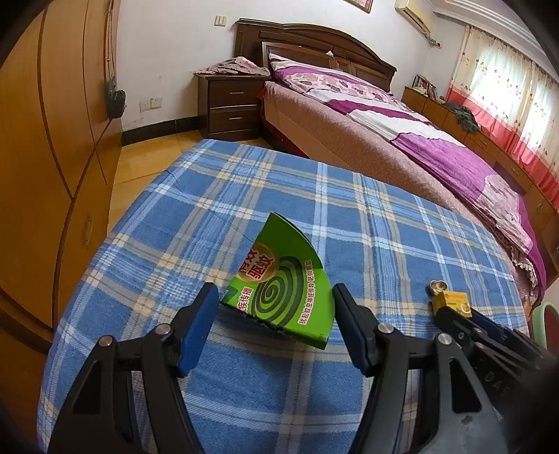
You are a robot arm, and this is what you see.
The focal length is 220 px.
Q1. Estimate depth: the surface at (324, 131). Measure in cm. Digits only.
A1. 95.9

Q2. How far from the surface at (302, 405) is the surface at (128, 107) (cm)? Digits only.
A2. 184.7

Q3. How far does the camera sit from the surface at (276, 53) (cm)? Digits only.
A3. 128.1

Q4. Tell me which of the surface at (205, 137) and the surface at (227, 383) sits nearer to the lens.
A4. surface at (227, 383)

